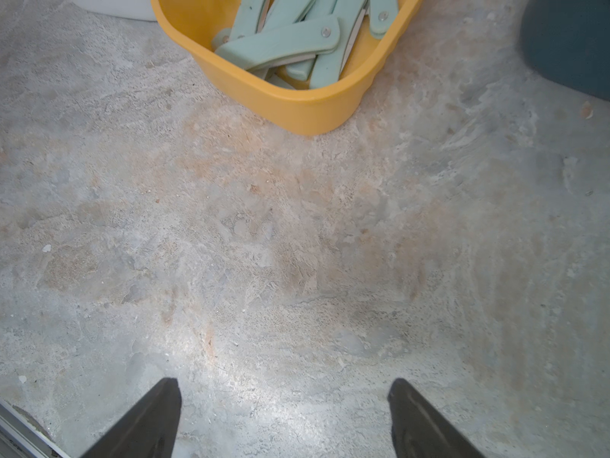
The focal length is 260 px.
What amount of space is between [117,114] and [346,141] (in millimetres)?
220

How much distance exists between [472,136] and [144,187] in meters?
0.28

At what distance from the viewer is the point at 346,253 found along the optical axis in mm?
202

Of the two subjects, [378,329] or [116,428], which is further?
[378,329]

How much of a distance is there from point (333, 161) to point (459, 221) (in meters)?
0.10

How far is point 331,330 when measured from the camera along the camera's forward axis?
194mm

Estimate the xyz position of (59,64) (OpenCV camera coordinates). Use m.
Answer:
(-0.257, -0.160, 0.253)

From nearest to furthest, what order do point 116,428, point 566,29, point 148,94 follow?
point 116,428 → point 566,29 → point 148,94

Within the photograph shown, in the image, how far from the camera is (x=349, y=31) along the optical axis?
0.687ft

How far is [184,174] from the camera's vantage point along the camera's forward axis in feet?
0.73

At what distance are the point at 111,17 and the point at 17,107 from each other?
5.26 inches

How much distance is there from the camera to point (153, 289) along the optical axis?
0.21 metres

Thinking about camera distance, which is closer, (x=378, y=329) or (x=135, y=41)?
(x=378, y=329)

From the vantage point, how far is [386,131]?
0.702 feet

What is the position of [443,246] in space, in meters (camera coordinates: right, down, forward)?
(0.100, 0.013, 0.198)

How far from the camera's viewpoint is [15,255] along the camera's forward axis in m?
0.22

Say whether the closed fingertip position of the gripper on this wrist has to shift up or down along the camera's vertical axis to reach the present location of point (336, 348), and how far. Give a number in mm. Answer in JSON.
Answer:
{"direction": "down", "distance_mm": 29}

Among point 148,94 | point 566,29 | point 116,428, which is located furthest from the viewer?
point 148,94

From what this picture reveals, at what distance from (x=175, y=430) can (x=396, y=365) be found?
0.15 metres

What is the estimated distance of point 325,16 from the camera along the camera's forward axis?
21.4cm

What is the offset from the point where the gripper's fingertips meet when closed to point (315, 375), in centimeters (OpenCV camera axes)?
(1.5, 4.8, 9.7)

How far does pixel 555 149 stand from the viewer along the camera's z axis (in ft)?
0.66

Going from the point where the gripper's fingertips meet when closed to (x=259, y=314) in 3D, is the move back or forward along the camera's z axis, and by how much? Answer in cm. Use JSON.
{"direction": "forward", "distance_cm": 10.7}

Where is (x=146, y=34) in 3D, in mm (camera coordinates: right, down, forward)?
(-157, -179, 248)

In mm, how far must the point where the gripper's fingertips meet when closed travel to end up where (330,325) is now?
107

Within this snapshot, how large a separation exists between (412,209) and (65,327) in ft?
1.02
